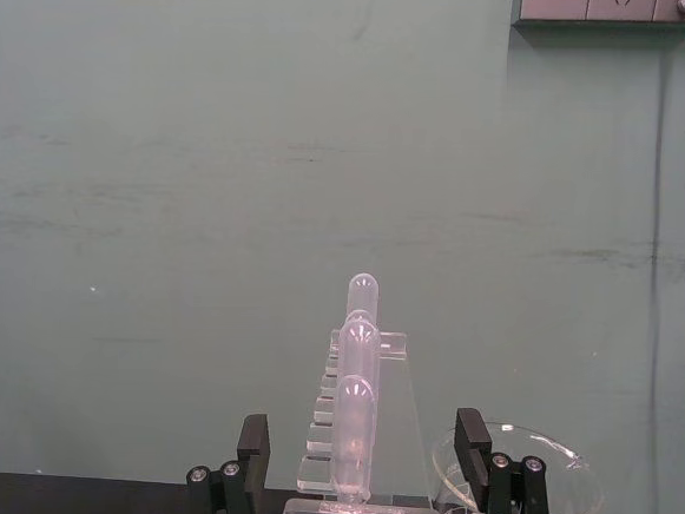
> Say the depth of point <222, 443>. Give it in cm. Round it. Return JSON.
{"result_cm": 82}
> How far apart are point <65, 259> and point <381, 155> in real space, point to point? Give it in cm. Round it. Return JSON.
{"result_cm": 53}
> camera to point <581, 331> distance pls
Give it in cm. Round it. Return JSON.
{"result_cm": 72}
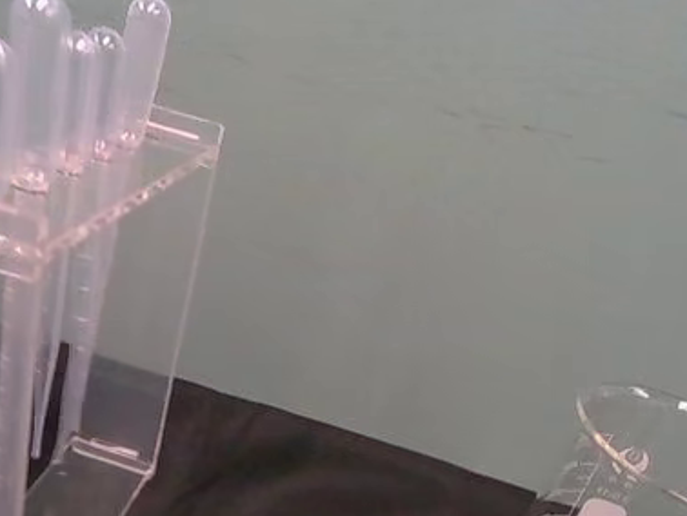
> Say the depth of point <333, 435>. Give it in cm. Round it. Return JSON.
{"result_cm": 43}
> How far apart are point <8, 433> and point <544, 140> in real space, point to point? Give it in cm. Round it. Return JSON.
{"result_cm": 63}
> camera to point <504, 475> distance pls
Give it in cm. Round it. Return JSON.
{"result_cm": 88}
